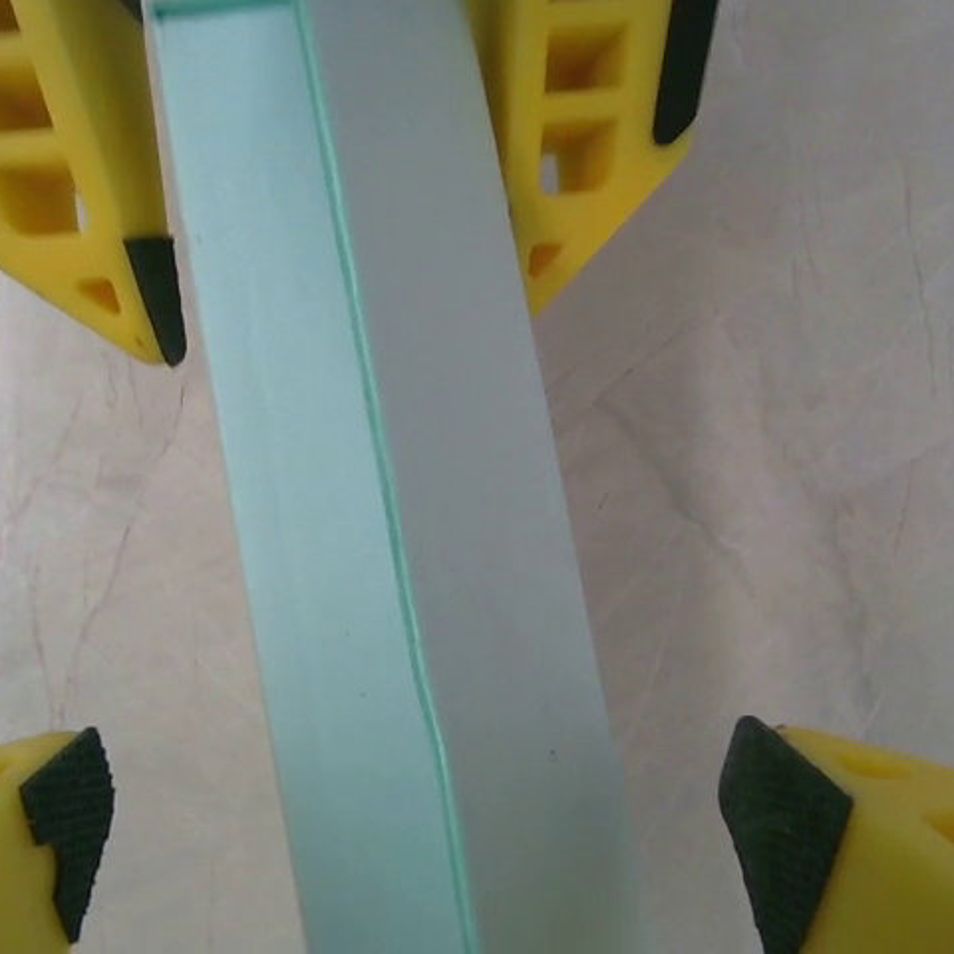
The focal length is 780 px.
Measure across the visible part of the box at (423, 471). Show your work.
True span ≈ 3.9 cm
Edges: (233, 506), (552, 449)
Apparent span = √((552 − 233)² + (506 − 449)²) = 324 px
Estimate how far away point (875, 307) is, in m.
0.212
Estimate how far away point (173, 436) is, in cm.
19.3
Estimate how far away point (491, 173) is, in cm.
10.1
